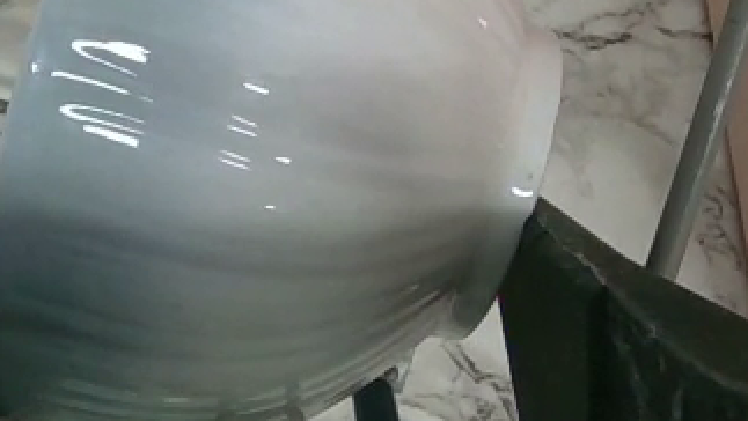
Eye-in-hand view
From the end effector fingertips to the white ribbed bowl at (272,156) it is four centimetres.
